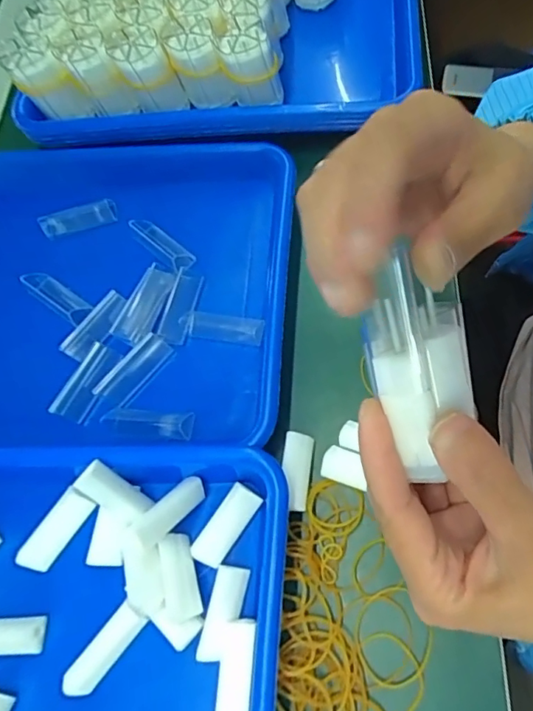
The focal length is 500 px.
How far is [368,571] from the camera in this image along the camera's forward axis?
0.966ft

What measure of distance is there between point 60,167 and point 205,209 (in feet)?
0.400

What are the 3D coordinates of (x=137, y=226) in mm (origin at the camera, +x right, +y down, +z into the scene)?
(-89, -101, 413)

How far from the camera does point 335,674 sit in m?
0.279

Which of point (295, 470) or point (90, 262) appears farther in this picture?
point (90, 262)

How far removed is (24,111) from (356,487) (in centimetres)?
39.6

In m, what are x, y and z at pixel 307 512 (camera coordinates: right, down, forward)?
(0.031, 0.094, 0.311)

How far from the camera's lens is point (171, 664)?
11.99 inches

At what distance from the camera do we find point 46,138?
0.449 metres

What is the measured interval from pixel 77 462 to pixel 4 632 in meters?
0.098

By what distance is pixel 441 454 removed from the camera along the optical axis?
0.172 metres

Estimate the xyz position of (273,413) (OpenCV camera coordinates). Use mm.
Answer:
(11, 35, 322)

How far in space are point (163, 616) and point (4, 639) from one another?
98mm

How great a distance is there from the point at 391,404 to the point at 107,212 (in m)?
0.332

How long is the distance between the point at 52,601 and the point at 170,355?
0.159m

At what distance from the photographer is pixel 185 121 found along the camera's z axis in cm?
41.0

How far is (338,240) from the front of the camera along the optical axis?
151 mm

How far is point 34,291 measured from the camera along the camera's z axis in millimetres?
422

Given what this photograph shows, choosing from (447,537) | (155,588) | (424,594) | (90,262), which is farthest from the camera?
(90,262)

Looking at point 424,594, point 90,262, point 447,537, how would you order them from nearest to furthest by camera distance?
point 424,594 → point 447,537 → point 90,262

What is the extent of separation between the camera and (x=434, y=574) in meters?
0.181

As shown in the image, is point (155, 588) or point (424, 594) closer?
point (424, 594)
